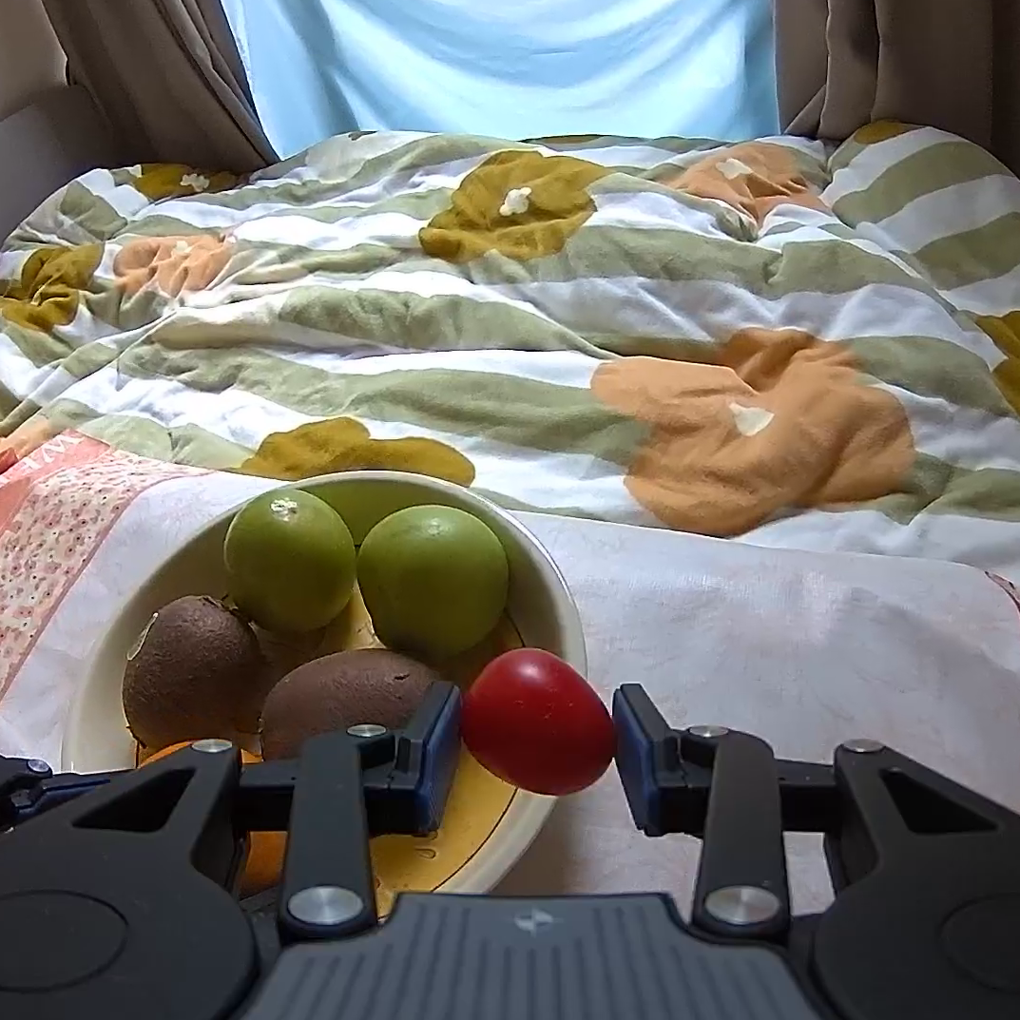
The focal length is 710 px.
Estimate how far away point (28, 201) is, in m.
1.112
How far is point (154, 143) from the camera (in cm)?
131.8
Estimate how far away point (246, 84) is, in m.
1.294
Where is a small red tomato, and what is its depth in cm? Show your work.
Position in the image: (533, 721)
Edge pixels: (498, 775), (580, 676)
Span in pixels = √((580 − 498)² + (775 − 676)²) = 129 px
Physical span ≈ 2.5 cm
Depth = focal length × physical span ÷ span in pixels = 710 × 2.5 ÷ 129 = 13.8 cm
